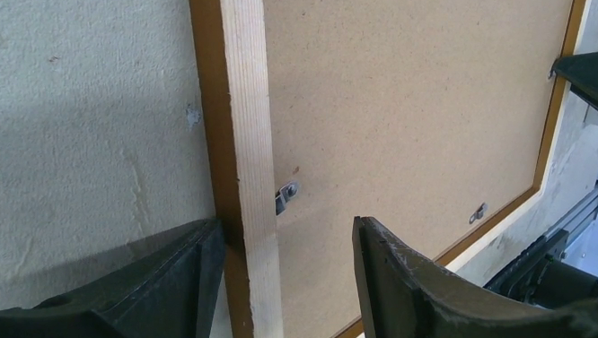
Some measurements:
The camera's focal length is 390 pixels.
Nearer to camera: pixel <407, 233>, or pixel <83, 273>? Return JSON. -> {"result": "pixel <83, 273>"}
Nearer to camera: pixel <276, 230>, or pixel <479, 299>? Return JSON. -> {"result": "pixel <479, 299>"}
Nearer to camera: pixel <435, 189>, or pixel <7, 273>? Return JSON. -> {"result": "pixel <7, 273>"}
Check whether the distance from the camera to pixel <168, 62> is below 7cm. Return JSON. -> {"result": false}
